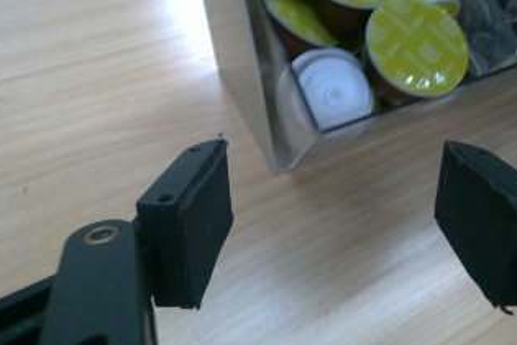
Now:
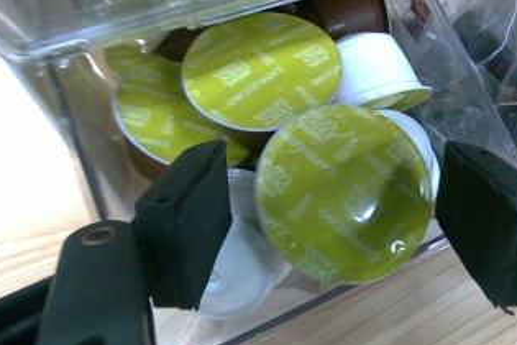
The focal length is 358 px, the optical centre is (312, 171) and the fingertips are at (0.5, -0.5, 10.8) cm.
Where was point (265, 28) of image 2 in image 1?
out of view
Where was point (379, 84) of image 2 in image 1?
out of view
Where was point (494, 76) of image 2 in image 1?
[500, 5]
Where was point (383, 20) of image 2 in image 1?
out of view
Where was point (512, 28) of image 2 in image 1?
out of view
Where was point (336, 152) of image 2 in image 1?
[412, 21]
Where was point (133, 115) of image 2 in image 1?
[273, 3]
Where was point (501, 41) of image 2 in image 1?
out of view
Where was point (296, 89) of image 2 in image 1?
out of view
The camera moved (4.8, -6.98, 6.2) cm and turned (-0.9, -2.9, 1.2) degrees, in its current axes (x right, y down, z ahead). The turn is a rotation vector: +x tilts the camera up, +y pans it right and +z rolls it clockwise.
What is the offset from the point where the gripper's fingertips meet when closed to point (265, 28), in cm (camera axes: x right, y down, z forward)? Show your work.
Same point in image 1: out of view, so can't triangulate
Depth by eye ≈ 12.5 cm
Right of the camera = (x − centre x) × depth / focal length = (265 − 312) × 12.5 / 358 = -1.6 cm
Down from the camera = (y − centre y) × depth / focal length = (28 − 171) × 12.5 / 358 = -5.0 cm
Offset = (right, down, depth) − fingertips = (-1.6, -5.0, 12.5) − (0.5, -0.5, 10.8) = (-2.1, -4.5, 1.7) cm
Is that point where the fingertips would close? no
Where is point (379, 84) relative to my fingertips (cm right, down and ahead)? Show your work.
Same point in image 1: out of view, so can't triangulate
Depth by eye ≈ 12.9 cm
Right of the camera = (x − centre x) × depth / focal length = (379 − 312) × 12.9 / 358 = 2.4 cm
Down from the camera = (y − centre y) × depth / focal length = (84 − 171) × 12.9 / 358 = -3.1 cm
Offset = (right, down, depth) − fingertips = (2.4, -3.1, 12.9) − (0.5, -0.5, 10.8) = (1.9, -2.6, 2.1) cm
Is that point where the fingertips would close? no
